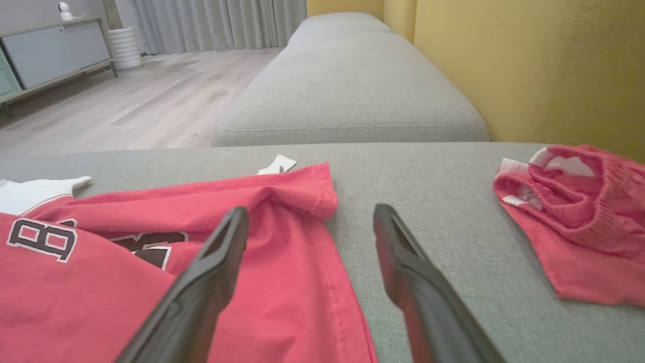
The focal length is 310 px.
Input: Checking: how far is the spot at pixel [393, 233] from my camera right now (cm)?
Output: Approximately 9.2 centimetres.
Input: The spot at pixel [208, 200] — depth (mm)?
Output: The camera is 244 millimetres from the spot at pixel [208, 200].
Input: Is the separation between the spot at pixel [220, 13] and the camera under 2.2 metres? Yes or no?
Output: No.
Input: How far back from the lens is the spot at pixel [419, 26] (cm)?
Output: Looks like 131.4 centimetres.
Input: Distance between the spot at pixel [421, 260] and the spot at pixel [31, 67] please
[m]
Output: About 2.720 metres, straight-line.
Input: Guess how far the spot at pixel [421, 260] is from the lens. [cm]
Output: I'd say 8.2 centimetres.
